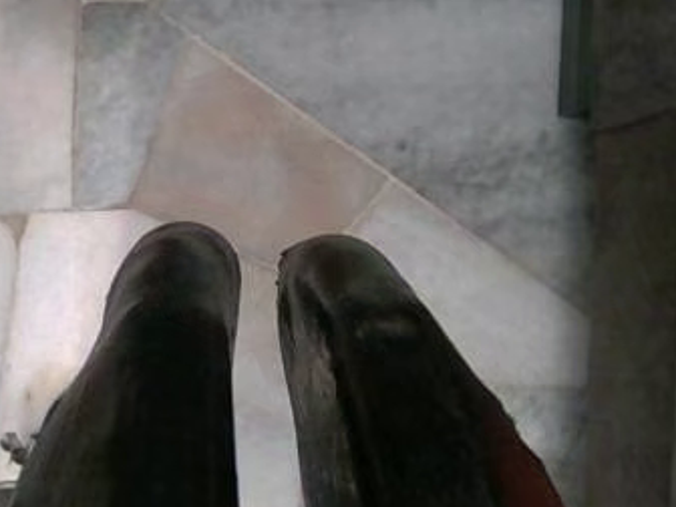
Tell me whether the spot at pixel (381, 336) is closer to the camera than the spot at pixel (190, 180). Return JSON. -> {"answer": true}
